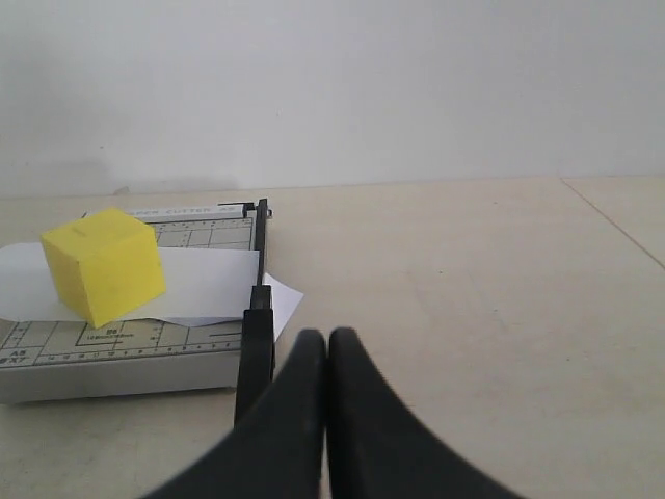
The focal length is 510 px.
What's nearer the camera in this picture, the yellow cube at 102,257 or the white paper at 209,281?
the yellow cube
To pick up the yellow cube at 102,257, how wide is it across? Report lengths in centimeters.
around 8.3 centimeters
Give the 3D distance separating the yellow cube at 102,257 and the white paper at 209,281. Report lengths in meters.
around 0.095 meters
